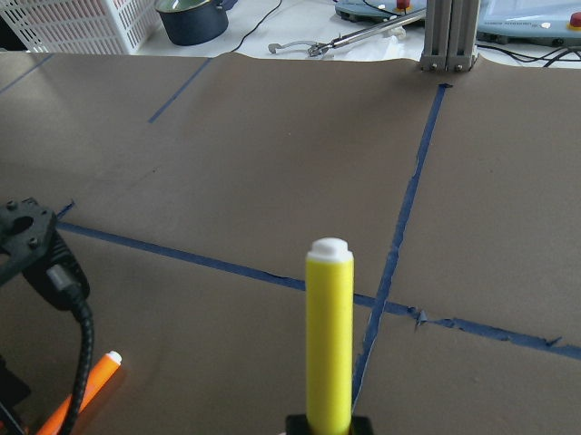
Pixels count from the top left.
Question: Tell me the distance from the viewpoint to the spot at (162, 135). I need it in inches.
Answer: 23.4 inches

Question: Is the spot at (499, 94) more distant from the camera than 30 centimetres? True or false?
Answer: true

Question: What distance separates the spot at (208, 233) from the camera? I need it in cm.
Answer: 44.9 centimetres

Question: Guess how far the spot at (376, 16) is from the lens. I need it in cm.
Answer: 90.5 centimetres

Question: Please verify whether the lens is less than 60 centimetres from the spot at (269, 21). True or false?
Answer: false

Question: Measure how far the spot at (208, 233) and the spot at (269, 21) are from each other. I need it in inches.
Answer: 31.2 inches

